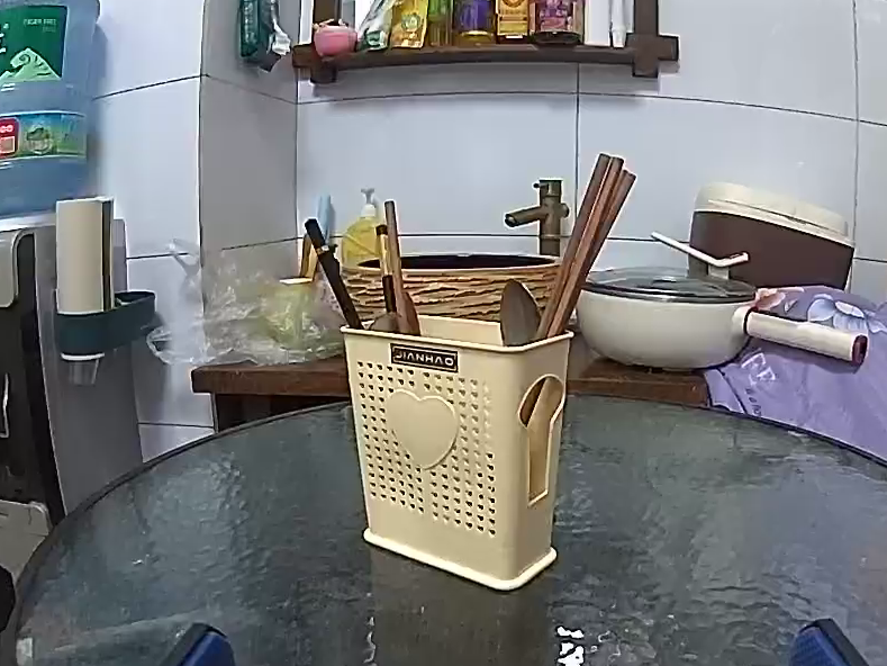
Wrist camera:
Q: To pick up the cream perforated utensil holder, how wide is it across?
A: Approximately 5.4 in.
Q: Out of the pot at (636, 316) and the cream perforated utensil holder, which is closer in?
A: The cream perforated utensil holder.
